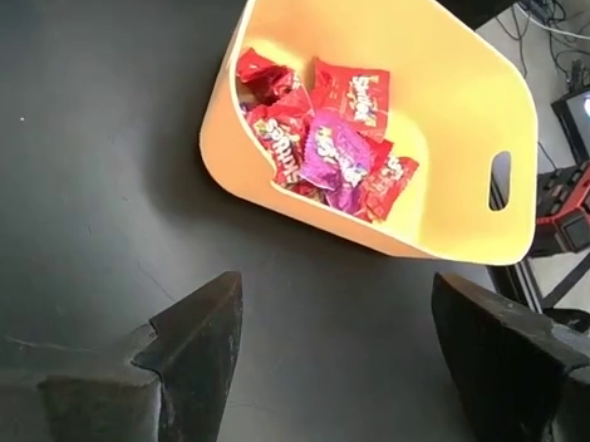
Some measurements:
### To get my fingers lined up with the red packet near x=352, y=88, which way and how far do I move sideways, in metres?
0.037 meters to the right

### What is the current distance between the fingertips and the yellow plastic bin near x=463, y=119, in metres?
0.360 meters

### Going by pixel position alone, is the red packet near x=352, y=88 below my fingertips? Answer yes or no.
No

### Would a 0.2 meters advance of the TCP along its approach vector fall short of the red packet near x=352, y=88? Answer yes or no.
Yes

